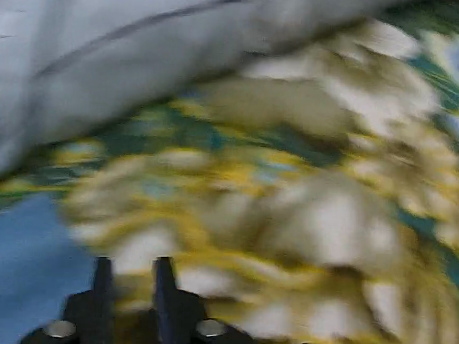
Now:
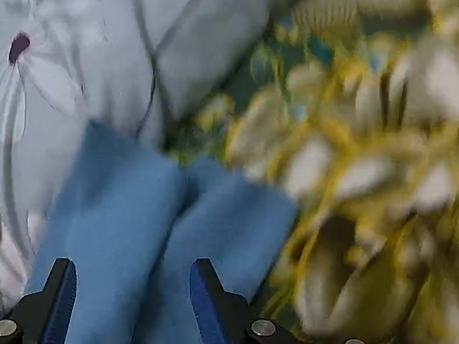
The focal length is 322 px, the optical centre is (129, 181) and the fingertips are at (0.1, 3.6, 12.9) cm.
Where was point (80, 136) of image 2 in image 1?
out of view
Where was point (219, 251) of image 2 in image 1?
[22, 297]
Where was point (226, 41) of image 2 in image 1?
[123, 89]
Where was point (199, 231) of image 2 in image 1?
[5, 271]
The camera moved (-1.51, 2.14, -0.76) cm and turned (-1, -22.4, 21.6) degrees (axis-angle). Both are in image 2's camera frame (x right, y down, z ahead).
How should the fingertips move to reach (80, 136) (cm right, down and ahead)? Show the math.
Same point in image 1: out of view, so can't triangulate
Depth by eye ≈ 19.2 cm
Right of the camera = (x − centre x) × depth ÷ focal length = (80 − 129) × 19.2 ÷ 322 = -2.9 cm
Down from the camera = (y − centre y) × depth ÷ focal length = (136 − 181) × 19.2 ÷ 322 = -2.7 cm
From the fingertips = (right, down, depth) − fingertips = (-2.9, -2.7, 19.2) − (0.1, 3.6, 12.9) = (-3.0, -6.3, 6.3) cm
If I closed now, would that point be between the fingertips? no
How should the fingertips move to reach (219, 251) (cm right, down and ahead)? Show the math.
Same point in image 1: (22, 297)
Lens distortion: too large to triangulate
Depth by eye ≈ 14.8 cm
Right of the camera ≈ 4.3 cm
Down from the camera ≈ 3.4 cm
From the fingertips = (right, down, depth) − fingertips = (4.3, 3.4, 14.8) − (0.1, 3.6, 12.9) = (4.2, -0.2, 1.9) cm
If I closed now, would that point be between the fingertips? no
